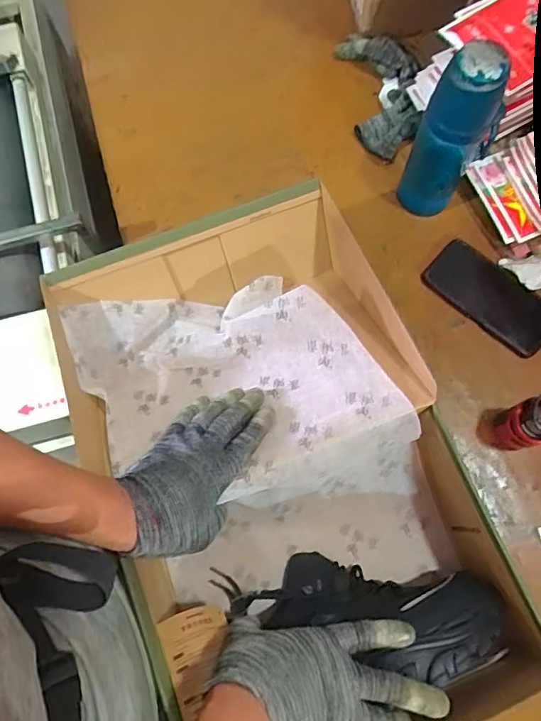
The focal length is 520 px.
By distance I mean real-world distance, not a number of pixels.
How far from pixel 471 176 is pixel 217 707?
63.6cm

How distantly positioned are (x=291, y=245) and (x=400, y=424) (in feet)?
0.864

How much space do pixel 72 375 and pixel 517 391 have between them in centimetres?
51.2

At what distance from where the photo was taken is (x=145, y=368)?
23.12 inches

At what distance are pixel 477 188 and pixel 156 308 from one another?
43.2 cm

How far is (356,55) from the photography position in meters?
0.719

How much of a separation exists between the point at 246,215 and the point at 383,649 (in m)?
0.448

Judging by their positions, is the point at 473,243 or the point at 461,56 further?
the point at 473,243

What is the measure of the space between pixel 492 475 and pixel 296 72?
23.76 inches

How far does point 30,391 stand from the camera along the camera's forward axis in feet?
1.972

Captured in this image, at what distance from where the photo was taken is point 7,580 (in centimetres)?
33.2

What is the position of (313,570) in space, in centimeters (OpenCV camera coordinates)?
(4.6, 22.6, 56.5)

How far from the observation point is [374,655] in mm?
456

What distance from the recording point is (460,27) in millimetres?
569

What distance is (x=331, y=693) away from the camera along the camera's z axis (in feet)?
1.332

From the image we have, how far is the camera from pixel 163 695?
1.453 feet

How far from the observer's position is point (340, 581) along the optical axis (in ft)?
1.776

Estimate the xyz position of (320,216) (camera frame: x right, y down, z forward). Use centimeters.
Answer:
(5.9, -16.9, 61.6)

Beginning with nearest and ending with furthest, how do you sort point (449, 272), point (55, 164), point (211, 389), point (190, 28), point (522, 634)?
point (522, 634)
point (211, 389)
point (55, 164)
point (449, 272)
point (190, 28)

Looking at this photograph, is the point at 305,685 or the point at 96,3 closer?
the point at 305,685

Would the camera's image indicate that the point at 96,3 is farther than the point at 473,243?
Yes

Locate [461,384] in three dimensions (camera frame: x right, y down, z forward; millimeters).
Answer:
(230, 29, 631)

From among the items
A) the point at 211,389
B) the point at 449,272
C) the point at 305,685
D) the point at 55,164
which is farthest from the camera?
the point at 449,272
